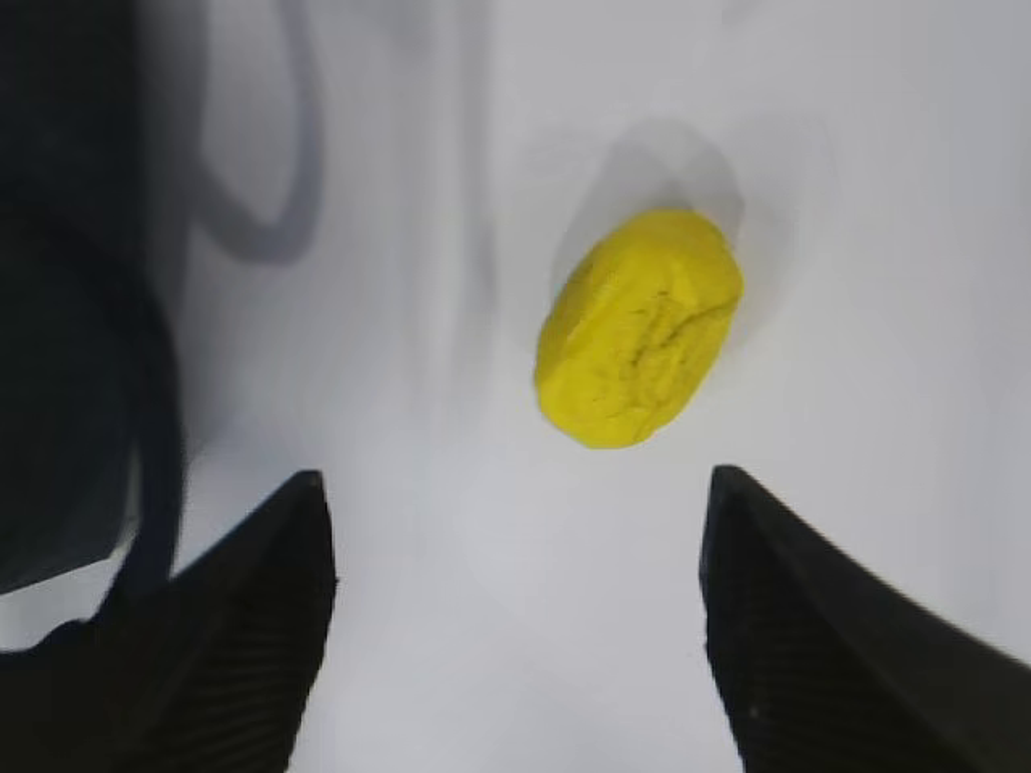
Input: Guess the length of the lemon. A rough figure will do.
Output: 0.08 m
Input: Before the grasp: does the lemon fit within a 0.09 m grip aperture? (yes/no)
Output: Yes
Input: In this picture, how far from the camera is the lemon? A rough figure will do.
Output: 0.22 m
